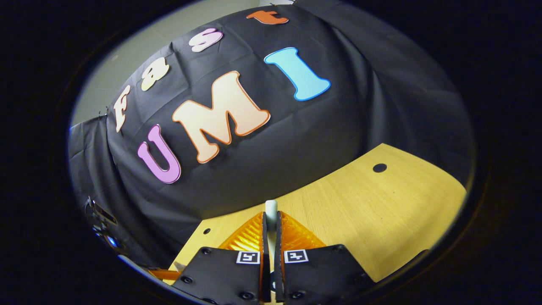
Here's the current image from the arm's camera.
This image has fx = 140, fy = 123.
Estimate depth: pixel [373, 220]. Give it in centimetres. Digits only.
22.4
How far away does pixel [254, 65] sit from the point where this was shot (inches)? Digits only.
17.6
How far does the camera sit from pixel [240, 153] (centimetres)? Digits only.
53.5
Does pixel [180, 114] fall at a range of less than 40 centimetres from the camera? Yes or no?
no
